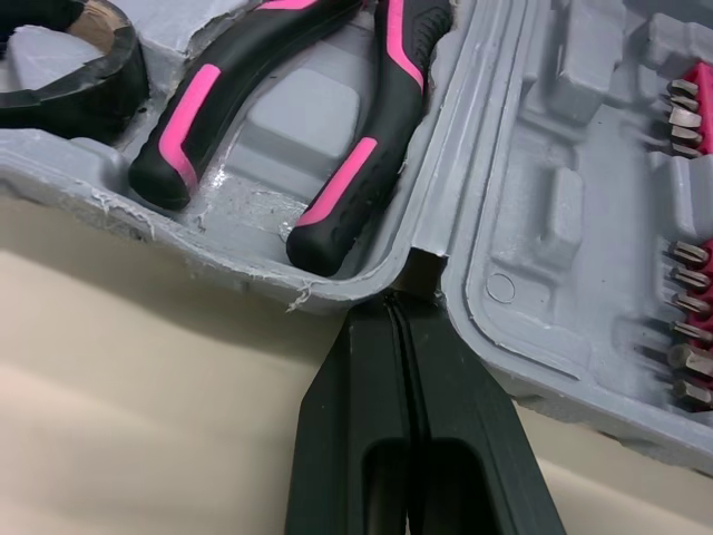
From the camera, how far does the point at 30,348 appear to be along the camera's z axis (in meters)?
0.090

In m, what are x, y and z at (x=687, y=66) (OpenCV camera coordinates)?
(0.119, -0.073, 0.153)

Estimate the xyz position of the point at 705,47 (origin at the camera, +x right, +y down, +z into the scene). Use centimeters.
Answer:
(12.6, -8.0, 15.4)

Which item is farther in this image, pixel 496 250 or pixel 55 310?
pixel 496 250

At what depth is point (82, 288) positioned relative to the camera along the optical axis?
0.095 metres

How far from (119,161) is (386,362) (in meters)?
0.069

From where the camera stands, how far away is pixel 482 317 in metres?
0.082

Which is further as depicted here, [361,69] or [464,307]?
[361,69]

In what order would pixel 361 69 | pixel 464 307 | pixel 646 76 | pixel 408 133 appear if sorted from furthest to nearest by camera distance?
1. pixel 646 76
2. pixel 361 69
3. pixel 408 133
4. pixel 464 307

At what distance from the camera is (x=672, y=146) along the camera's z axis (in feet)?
0.465

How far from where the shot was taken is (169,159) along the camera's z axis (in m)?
0.087

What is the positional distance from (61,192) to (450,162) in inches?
3.12

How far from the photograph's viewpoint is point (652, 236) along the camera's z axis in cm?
12.6

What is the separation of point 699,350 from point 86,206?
0.138 m

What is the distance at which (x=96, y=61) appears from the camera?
0.094 metres

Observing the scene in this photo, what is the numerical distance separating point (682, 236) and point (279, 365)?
0.112 m

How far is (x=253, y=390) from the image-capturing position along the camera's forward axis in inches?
3.72

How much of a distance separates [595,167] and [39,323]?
15.5 centimetres

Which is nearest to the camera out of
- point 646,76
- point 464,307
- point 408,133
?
point 464,307

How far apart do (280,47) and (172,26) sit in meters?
0.026

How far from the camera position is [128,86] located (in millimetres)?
98

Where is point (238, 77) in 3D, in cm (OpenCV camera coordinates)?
(-2.6, -4.6, 10.3)

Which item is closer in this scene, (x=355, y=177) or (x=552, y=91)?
(x=355, y=177)
